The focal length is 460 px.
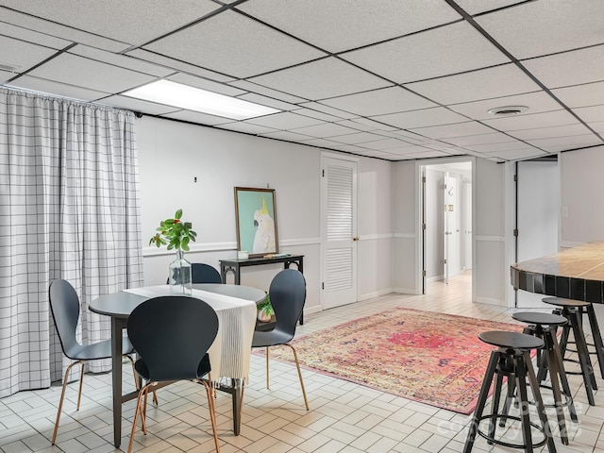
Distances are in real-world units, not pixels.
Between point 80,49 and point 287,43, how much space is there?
1.20 m

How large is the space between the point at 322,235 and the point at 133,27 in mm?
4561

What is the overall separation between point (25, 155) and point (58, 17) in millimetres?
1809

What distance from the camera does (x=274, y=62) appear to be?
9.29 feet

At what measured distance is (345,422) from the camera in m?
3.10

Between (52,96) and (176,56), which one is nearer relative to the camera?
(176,56)

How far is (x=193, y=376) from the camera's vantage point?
8.42 ft

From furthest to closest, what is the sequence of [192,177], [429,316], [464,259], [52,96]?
[464,259]
[429,316]
[192,177]
[52,96]

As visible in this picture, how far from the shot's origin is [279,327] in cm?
352

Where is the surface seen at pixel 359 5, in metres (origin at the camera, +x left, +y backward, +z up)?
(-0.25, -2.03, 0.97)

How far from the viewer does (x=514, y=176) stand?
6906mm

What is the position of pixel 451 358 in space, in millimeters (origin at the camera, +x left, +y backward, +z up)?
(-1423, -4402, -1252)

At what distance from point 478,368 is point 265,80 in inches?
120

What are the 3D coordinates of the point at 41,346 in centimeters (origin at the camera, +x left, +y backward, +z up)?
(205, -365, -95)

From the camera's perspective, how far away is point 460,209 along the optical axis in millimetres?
10680

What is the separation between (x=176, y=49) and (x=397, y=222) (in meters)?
6.06

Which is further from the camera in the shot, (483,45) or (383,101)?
(383,101)

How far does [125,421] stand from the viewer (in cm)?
311

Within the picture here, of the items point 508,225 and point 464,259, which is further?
point 464,259

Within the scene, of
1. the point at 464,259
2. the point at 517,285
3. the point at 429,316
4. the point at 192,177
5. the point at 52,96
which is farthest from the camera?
the point at 464,259

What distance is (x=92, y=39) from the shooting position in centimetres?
247

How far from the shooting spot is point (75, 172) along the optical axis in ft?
12.7

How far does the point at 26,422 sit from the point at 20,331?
802 mm
